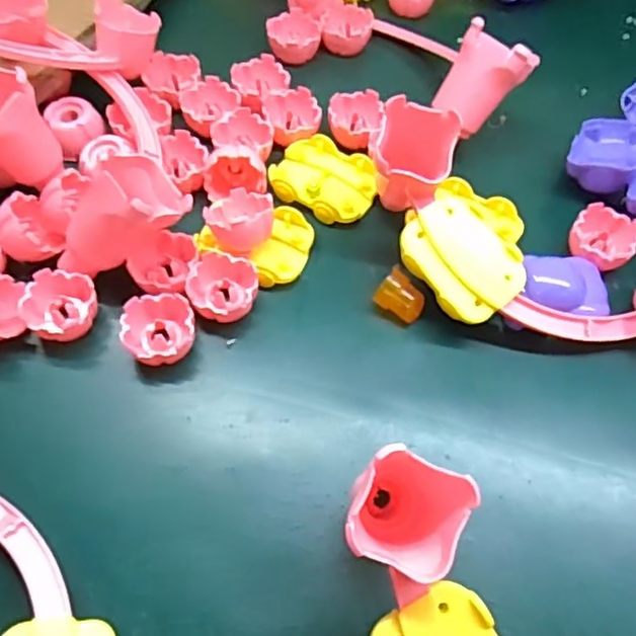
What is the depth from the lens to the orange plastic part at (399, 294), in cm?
45.6
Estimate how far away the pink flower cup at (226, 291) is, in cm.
45.5
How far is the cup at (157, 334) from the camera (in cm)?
43.5
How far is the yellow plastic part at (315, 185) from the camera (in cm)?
51.8
